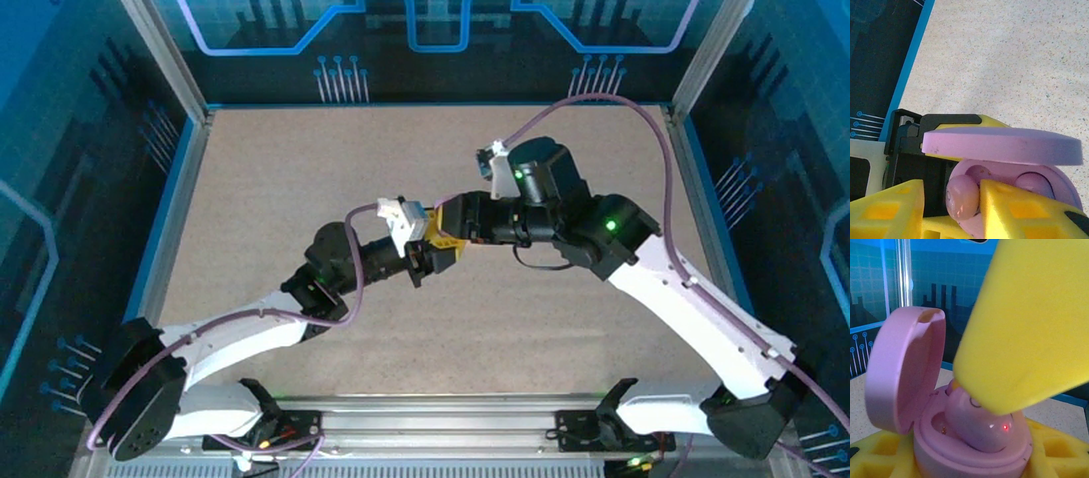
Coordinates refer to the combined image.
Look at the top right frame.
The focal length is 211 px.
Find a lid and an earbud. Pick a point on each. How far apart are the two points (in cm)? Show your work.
Lid: pixel (1001, 146), depth ~ 6.1 cm
Earbud: pixel (962, 195), depth ~ 9.1 cm
Gap in the image plane ~ 2.8 cm
Depth gap = 9.1 - 6.1 = 3.0 cm
Straight-line distance = sqrt(gap in the image plane**2 + depth gap**2) = sqrt(2.8**2 + 3.0**2) = 4.1 cm
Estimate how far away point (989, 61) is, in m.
0.488
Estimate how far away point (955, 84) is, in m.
0.547
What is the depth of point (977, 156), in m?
0.064
